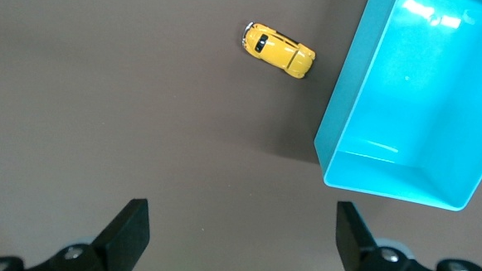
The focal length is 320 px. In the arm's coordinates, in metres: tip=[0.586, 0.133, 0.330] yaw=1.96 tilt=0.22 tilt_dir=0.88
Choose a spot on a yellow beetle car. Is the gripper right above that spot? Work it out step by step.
Yellow beetle car: pixel (263, 42)
Where the gripper would land: (233, 63)
Offset right in the picture ≈ 0.042 m
Offset up in the picture ≈ 0.036 m
Picture right, in the arm's axes = (cos(yaw), sin(yaw)) = (cos(1.96), sin(1.96)) = (-0.379, 0.925)
Picture up, in the arm's axes = (-sin(yaw), cos(yaw)) = (-0.925, -0.379)
Move = offset right × picture right + offset up × picture up = 0.042 × (-0.379, 0.925) + 0.036 × (-0.925, -0.379) = (-0.049, 0.025) m
Target = tip + move = (0.586, 0.133) + (-0.049, 0.025) = (0.537, 0.158) m
Length of the move = √((-0.049)² + 0.025²) = 0.055 m
Lined up (within 0.02 m)? 0.055 ≥ 0.02, so no
